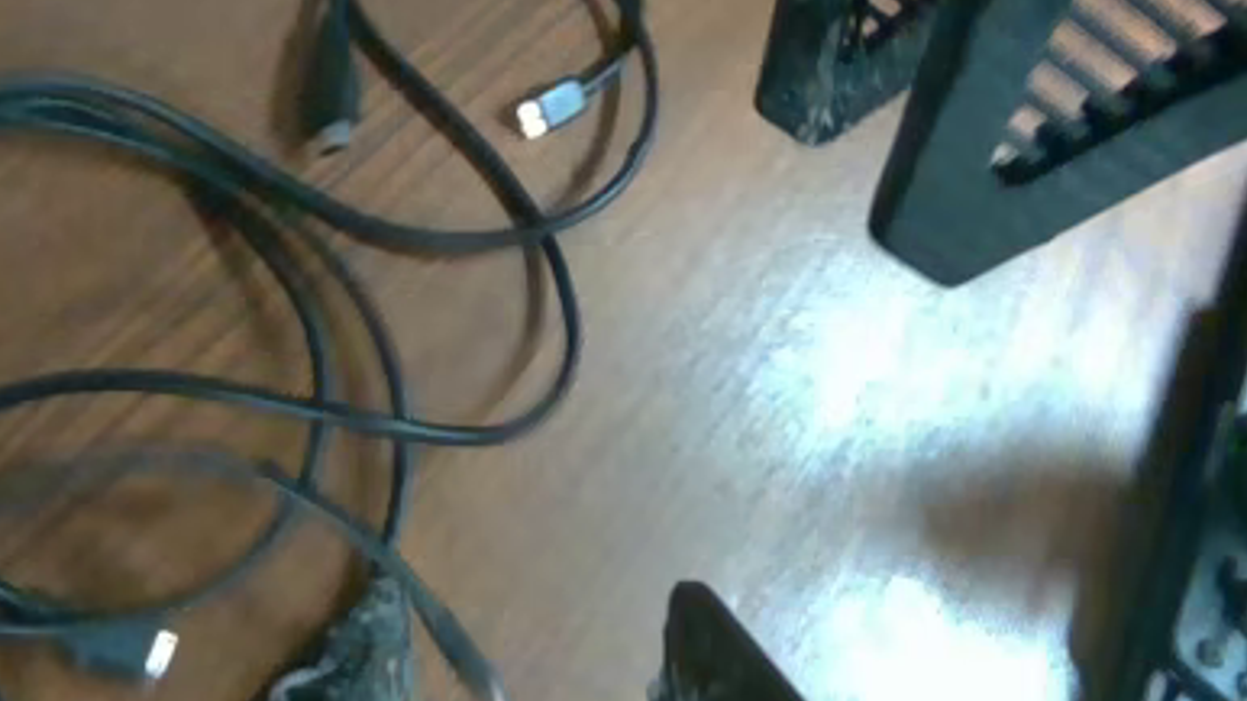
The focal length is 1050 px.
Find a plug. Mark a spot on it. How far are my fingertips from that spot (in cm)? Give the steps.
Where the fingertips would meet: at (547, 632), depth: about 9.5 cm
Plug: at (121, 650), depth: about 28.5 cm
Ahead = object depth - fingertip depth = 28.5 - 9.5 = 19.0 cm
Right of the fingertips: about -11.9 cm
Down from the fingertips: about 7.3 cm
Distance = sqrt(ahead^2 + right^2 + down^2) = sqrt(19.0^2 + (-11.9)^2 + 7.3^2) = 23.6 cm
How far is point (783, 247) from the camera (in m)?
0.415
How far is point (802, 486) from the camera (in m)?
0.381
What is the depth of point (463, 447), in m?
0.340
